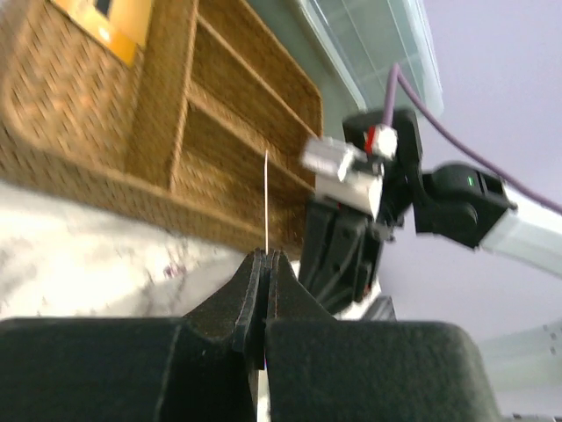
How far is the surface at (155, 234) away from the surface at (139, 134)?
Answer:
0.082 metres
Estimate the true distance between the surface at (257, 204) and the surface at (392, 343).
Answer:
0.396 metres
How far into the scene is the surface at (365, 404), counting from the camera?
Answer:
0.028 metres
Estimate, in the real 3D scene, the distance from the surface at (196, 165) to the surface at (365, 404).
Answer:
0.335 metres
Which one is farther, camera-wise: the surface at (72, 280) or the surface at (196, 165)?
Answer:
The surface at (196, 165)
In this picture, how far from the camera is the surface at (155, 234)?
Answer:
0.289 metres
